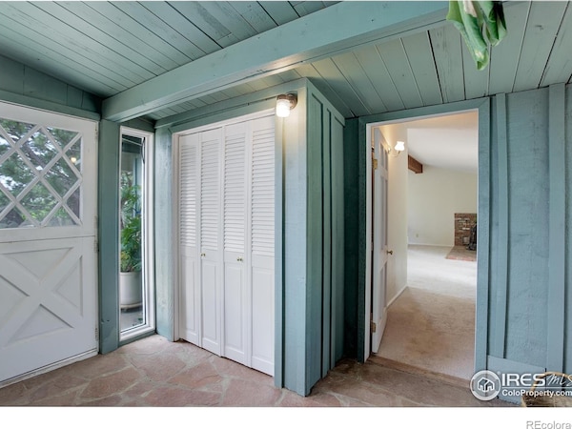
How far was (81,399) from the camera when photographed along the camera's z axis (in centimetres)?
181

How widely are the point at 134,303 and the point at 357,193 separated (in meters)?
2.80

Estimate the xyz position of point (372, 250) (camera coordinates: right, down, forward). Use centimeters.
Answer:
(80, 33, 252)

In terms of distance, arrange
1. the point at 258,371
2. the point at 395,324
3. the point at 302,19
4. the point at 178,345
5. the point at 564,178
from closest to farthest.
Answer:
1. the point at 302,19
2. the point at 564,178
3. the point at 258,371
4. the point at 178,345
5. the point at 395,324

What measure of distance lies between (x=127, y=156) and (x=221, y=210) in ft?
4.30

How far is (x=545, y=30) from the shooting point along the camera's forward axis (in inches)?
49.4

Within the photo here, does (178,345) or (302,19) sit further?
(178,345)

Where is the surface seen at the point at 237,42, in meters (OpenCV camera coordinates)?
(-0.27, -0.97, 1.53)

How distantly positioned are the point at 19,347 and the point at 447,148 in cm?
650

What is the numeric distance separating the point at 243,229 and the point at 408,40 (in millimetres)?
1651

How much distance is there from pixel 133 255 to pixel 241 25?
271 centimetres

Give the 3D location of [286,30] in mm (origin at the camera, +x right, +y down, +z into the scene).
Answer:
(2, -926, 1366)

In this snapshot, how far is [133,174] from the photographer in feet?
9.52

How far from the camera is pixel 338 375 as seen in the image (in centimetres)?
216

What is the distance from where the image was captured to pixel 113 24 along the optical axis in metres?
1.43

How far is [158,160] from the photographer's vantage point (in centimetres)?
279

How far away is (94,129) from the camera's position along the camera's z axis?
7.78 feet

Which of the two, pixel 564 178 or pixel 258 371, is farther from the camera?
pixel 258 371

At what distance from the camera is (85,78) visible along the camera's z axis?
208cm

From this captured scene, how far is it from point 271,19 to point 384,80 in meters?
0.84

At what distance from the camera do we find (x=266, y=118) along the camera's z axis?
2.13 meters

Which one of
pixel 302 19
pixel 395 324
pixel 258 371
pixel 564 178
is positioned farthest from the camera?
pixel 395 324
